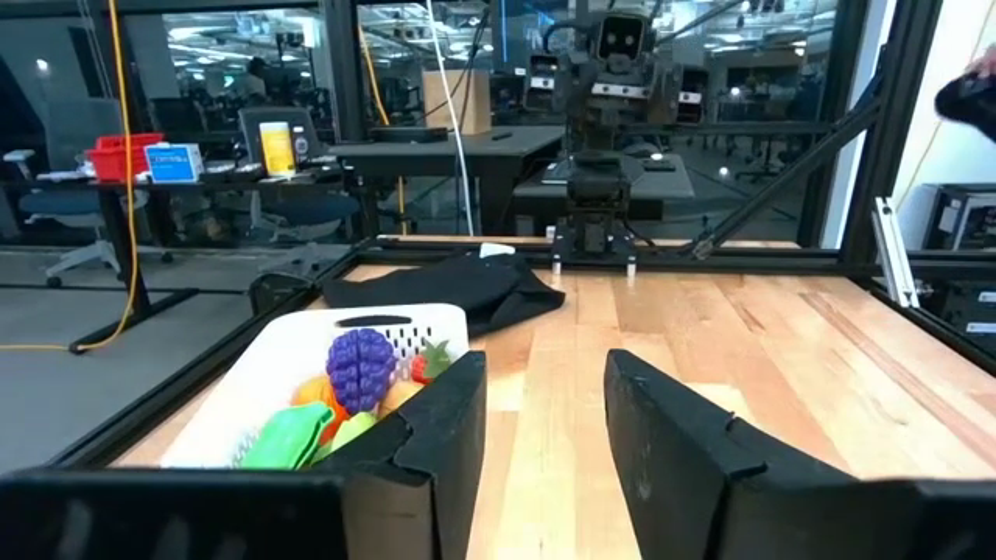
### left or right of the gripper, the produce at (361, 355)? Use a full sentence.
In the photo, the produce at (361, 355) is found to the left of the gripper.

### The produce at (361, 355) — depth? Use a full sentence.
Relative to the camera, the produce at (361, 355) sits at a depth of 37.0 cm.

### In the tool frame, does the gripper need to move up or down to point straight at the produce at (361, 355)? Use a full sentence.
For pointing at the produce at (361, 355), the required vertical shift in the gripper frame is down.

